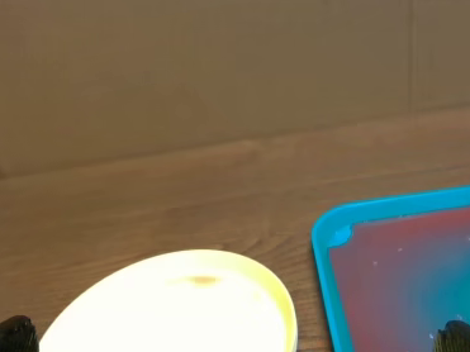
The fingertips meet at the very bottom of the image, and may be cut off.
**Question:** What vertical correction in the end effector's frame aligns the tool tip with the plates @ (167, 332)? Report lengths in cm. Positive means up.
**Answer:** -16.2

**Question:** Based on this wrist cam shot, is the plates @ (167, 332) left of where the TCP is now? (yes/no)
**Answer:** Yes

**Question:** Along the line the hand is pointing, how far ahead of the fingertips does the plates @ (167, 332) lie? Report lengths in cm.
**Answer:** 16.5

